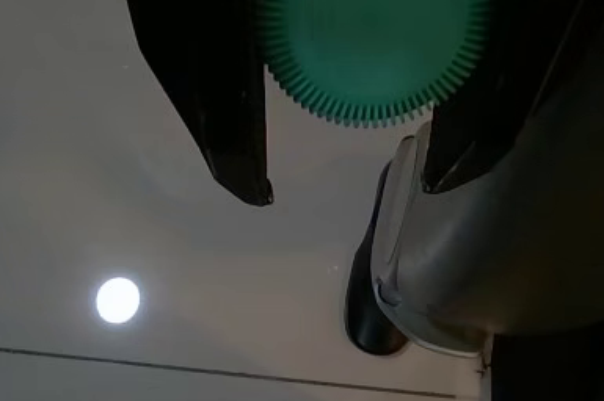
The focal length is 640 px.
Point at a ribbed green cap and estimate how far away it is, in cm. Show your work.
Location: (375, 7)
Edges: (259, 7), (490, 7)
Apparent size = 490 - 259 = 231 px
Physical size ≈ 2.8 cm
Depth = focal length · physical size / apparent size = 640 · 2.8 / 231 = 7.8 cm
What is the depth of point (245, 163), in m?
0.096
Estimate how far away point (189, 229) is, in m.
0.623
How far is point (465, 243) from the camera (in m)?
0.175
